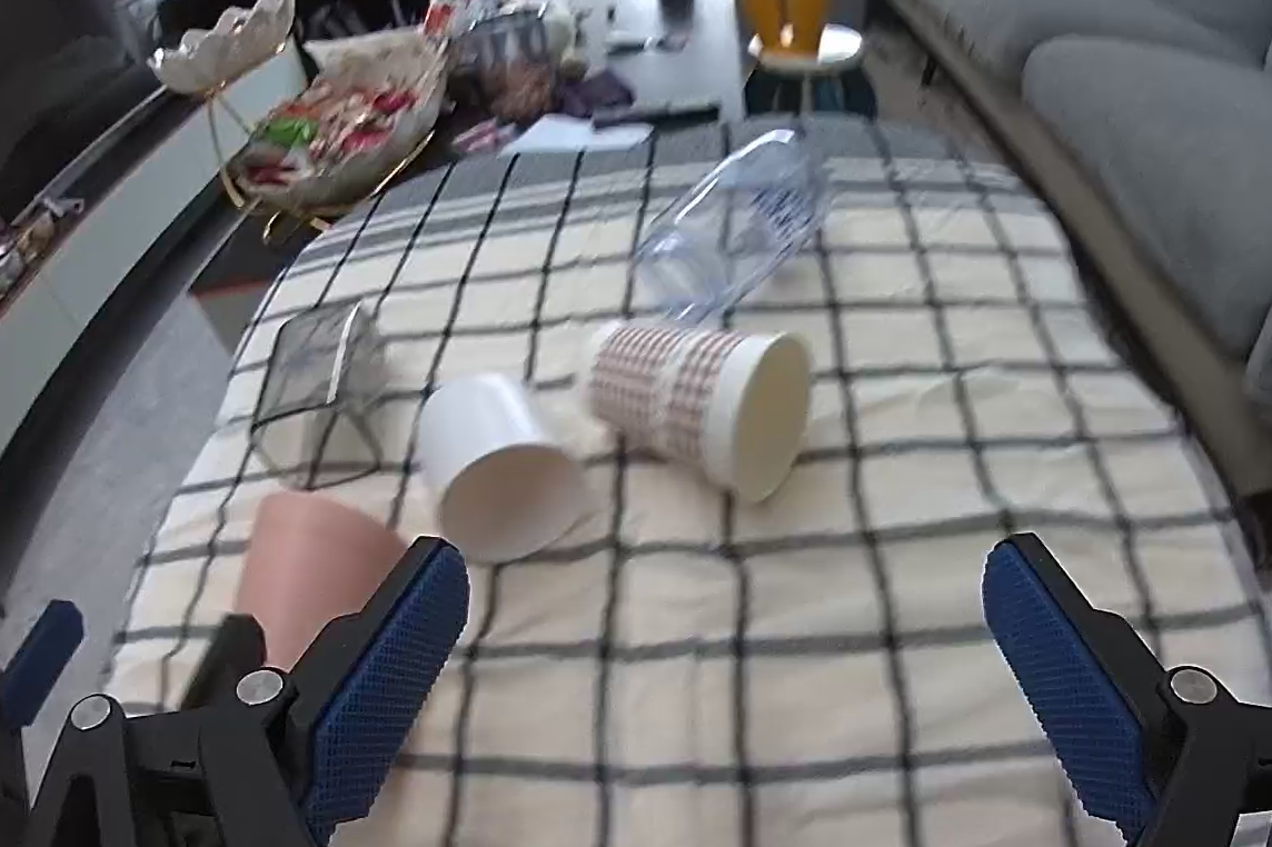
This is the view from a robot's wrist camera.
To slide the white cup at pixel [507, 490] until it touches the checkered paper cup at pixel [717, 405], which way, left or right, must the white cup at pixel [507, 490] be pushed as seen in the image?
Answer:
right
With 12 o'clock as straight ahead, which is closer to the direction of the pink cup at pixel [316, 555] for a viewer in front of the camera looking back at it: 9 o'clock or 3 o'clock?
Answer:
3 o'clock
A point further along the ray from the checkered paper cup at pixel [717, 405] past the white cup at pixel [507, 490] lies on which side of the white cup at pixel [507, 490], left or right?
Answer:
left
